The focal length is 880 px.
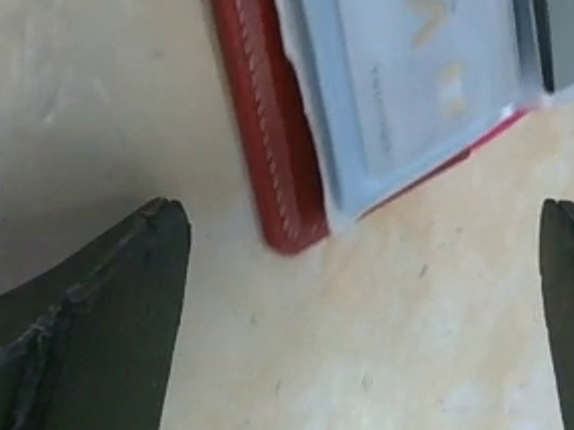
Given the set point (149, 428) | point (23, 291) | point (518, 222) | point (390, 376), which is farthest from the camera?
point (518, 222)

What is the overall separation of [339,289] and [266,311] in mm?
20

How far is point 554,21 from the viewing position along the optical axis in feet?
0.647

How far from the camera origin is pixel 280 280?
178 mm

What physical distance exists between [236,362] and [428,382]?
2.43 inches

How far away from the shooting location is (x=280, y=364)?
182mm

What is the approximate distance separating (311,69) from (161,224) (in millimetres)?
44

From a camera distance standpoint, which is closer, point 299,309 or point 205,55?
point 205,55

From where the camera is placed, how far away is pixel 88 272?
0.111m

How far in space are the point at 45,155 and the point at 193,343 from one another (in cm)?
4.7

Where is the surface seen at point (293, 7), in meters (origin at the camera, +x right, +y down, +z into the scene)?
(0.001, -0.038, 0.158)

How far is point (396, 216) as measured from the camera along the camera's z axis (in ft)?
0.650

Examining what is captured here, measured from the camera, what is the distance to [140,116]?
5.91 inches

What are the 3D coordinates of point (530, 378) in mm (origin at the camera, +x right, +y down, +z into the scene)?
(68, 45, 247)

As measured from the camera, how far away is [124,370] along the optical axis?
11.7 cm

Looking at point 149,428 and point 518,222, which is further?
point 518,222

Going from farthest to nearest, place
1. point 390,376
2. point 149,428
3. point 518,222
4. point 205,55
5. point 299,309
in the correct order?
1. point 518,222
2. point 390,376
3. point 299,309
4. point 205,55
5. point 149,428

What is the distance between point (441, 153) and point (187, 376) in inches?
2.78

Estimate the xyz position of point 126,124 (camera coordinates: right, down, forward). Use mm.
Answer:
(-27, -15, 149)

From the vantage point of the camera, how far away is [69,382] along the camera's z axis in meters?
0.096

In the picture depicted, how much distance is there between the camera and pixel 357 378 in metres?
0.198

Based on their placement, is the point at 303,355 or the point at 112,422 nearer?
the point at 112,422

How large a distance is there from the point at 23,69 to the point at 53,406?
63 millimetres
